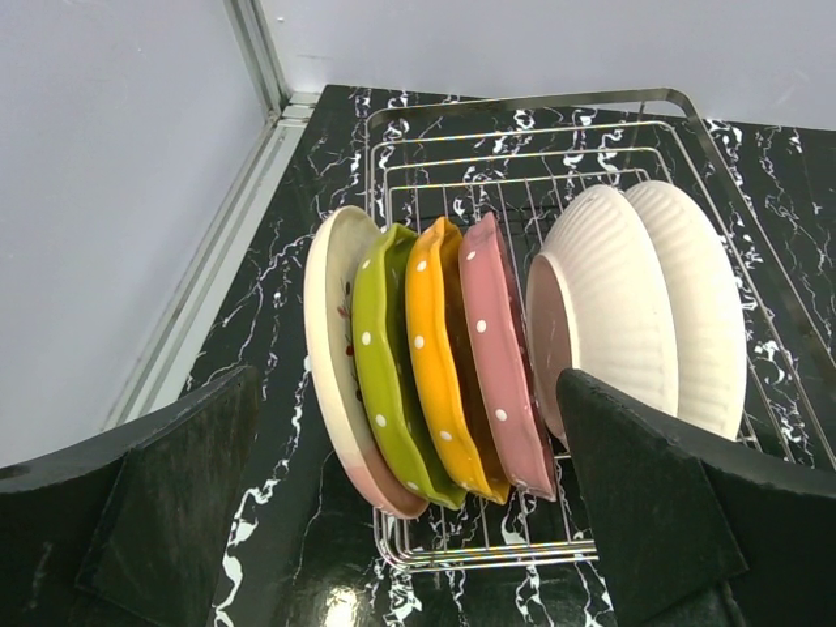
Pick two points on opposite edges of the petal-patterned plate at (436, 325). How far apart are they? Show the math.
True size ≈ 15.4 cm
Opposite edges: (424, 233), (473, 491)
Apparent size = √((473 - 424)² + (491 - 233)²) = 263 px
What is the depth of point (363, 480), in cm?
26.4
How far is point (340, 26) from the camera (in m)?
0.616
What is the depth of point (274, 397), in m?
0.460
